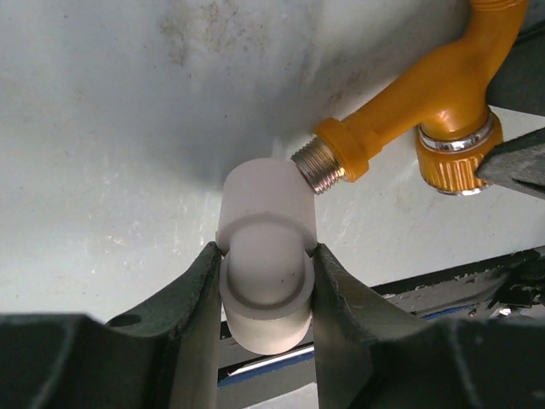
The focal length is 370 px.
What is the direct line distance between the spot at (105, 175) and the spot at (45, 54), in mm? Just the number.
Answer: 43
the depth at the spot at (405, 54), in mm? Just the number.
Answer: 150
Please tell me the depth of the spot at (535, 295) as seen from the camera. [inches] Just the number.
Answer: 17.3
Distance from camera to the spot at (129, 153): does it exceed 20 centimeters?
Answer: no
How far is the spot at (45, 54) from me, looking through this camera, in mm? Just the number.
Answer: 100
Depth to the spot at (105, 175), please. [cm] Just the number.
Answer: 13.0
